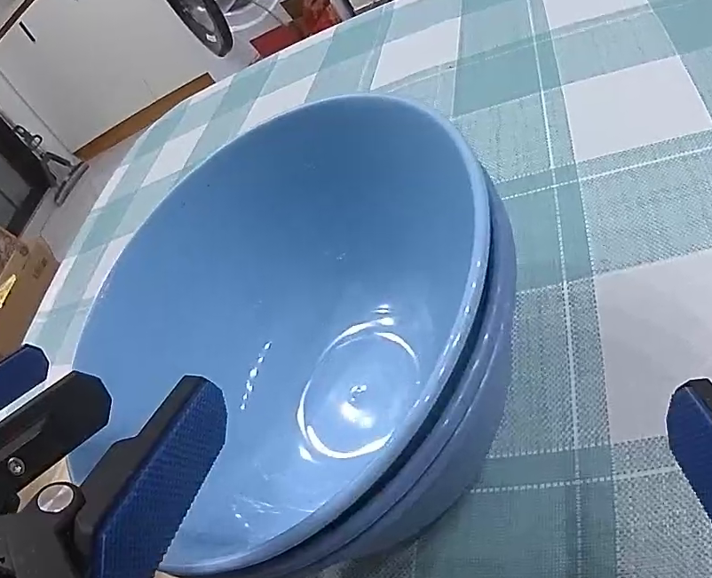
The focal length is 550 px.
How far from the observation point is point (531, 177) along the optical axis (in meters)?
0.267

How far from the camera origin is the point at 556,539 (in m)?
0.164

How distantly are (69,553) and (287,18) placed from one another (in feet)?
6.063

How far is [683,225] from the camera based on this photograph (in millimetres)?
201

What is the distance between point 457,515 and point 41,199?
2.884m

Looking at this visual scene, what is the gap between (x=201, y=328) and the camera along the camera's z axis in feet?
0.750

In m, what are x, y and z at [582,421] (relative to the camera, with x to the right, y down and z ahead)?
(0.081, 0.050, 0.183)

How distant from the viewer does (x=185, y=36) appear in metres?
1.886

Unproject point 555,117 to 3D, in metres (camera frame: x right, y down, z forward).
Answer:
(0.112, -0.097, 0.284)

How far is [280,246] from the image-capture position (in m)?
0.234

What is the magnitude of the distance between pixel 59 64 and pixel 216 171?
250.2cm

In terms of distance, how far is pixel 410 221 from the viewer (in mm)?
197

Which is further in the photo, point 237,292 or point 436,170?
point 237,292

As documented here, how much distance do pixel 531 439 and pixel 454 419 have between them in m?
0.096

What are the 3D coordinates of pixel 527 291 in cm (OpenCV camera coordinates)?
(7.4, 0.2, 22.9)

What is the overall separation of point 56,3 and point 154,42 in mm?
526

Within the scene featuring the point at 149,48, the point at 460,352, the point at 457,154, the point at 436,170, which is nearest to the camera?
the point at 460,352

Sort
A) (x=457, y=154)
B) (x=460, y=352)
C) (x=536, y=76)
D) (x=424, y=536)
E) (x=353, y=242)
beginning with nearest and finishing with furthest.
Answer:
(x=460, y=352) → (x=457, y=154) → (x=424, y=536) → (x=353, y=242) → (x=536, y=76)

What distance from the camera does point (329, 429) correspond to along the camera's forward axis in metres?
0.215

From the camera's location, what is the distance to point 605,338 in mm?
195

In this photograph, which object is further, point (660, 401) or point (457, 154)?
point (660, 401)

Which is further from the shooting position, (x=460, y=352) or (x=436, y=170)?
(x=436, y=170)

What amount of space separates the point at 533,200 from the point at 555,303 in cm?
6.4
